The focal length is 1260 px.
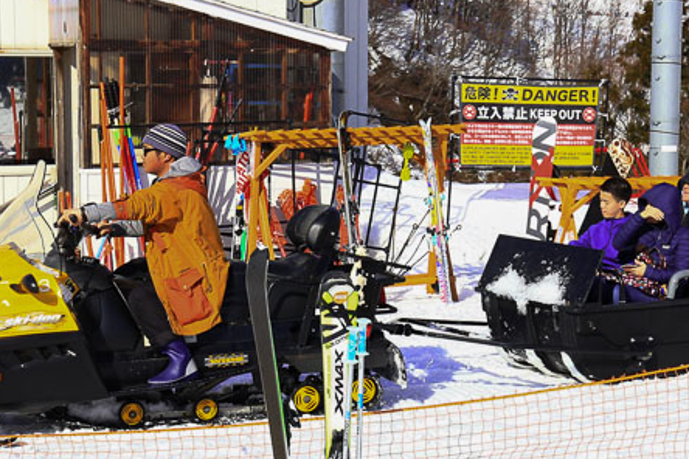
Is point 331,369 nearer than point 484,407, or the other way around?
point 331,369

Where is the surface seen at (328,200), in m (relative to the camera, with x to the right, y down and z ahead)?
(-0.17, -0.30, 13.47)

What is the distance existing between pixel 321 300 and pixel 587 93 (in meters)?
10.0

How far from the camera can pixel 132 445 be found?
6718 millimetres

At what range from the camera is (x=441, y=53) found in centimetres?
3921

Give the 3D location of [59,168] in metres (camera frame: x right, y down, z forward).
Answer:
(-2.90, -0.62, 13.11)

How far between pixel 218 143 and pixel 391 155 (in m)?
19.8

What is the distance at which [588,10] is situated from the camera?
48632mm

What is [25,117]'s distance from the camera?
42.5 feet

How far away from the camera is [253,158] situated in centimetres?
1089

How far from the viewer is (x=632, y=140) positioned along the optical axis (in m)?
27.0

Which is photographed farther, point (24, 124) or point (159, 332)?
point (24, 124)

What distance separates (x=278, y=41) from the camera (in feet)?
41.5

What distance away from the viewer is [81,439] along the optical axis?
6802 mm

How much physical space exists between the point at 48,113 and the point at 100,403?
21.2ft

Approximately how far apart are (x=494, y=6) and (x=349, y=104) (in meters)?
28.2

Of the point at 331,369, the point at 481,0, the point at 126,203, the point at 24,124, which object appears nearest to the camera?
the point at 331,369

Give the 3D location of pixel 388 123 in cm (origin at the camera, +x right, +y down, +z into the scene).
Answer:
(118, -282, 3362)

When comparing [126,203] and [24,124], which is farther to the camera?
[24,124]

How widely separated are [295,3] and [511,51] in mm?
30461

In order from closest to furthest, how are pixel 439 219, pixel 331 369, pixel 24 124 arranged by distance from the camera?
1. pixel 331 369
2. pixel 439 219
3. pixel 24 124

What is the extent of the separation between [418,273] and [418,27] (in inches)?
1154

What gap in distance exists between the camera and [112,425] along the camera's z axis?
281 inches
